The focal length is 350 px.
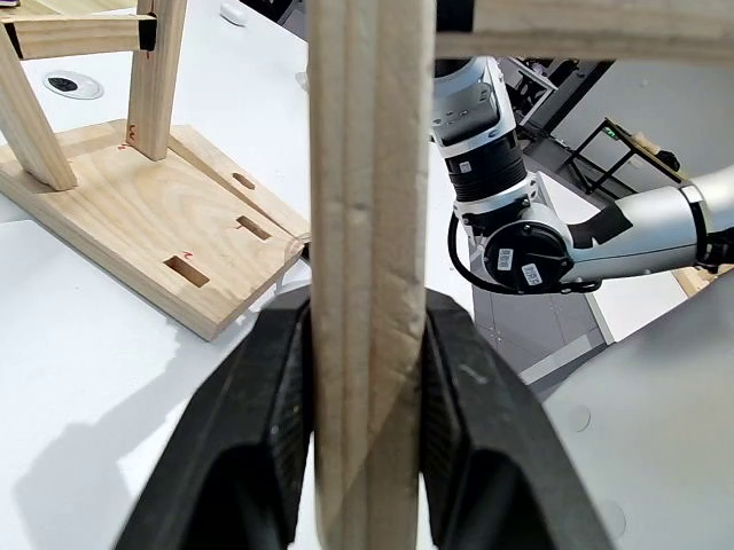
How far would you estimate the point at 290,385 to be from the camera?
61 mm

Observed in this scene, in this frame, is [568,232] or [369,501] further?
[568,232]

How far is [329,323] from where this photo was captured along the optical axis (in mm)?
67

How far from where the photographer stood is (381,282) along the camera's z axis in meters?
0.07

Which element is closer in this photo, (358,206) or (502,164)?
(358,206)

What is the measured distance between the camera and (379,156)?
63mm

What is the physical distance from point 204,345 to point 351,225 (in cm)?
25.5

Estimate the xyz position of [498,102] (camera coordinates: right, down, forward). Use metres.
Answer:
(0.095, -0.129, 0.248)

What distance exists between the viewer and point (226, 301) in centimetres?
28.4

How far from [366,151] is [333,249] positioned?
1.9 cm

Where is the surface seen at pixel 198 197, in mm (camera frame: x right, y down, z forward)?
(-163, -85, 342)

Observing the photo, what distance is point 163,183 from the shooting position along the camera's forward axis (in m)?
0.33

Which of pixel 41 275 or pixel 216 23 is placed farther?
pixel 216 23

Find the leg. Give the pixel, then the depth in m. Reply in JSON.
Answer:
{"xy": [367, 230], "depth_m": 0.065}

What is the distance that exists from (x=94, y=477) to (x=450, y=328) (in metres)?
0.24

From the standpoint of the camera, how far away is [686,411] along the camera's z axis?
0.800ft

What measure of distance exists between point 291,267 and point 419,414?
318mm

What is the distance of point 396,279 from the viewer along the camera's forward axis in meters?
0.07
